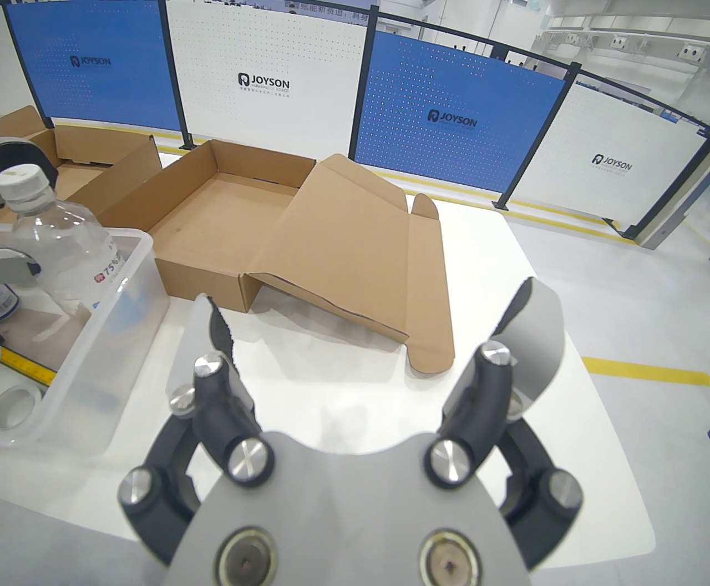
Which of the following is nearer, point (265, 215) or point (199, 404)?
point (199, 404)

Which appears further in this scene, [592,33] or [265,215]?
[592,33]

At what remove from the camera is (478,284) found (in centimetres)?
42.8

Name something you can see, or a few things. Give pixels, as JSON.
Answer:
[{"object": "bottle", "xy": [56, 238]}, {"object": "clear plastic bin", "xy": [133, 277]}]

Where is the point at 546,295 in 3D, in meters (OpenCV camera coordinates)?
(0.066, 0.005, 0.091)

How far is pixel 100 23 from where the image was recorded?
1696 millimetres

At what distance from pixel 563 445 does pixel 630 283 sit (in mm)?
2496

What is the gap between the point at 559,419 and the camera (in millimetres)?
291

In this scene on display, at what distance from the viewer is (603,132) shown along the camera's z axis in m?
1.953

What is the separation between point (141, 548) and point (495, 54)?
2.752 meters

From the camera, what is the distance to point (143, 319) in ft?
0.850

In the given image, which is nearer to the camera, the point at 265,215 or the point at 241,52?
the point at 265,215

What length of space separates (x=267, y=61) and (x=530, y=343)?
2.554 m

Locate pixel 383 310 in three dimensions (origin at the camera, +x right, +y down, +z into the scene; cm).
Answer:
(3.4, 3.3, 31.6)

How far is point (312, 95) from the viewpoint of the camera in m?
2.032

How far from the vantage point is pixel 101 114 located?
2.212 m

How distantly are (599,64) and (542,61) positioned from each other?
1221mm

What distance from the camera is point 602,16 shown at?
2213 millimetres
